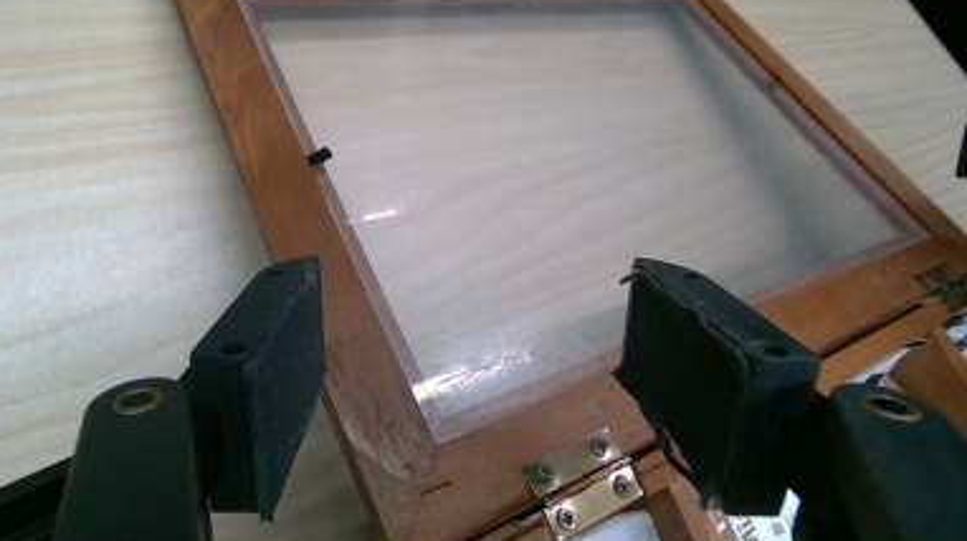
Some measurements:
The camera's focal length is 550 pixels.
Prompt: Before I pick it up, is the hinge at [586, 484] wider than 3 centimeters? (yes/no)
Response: No

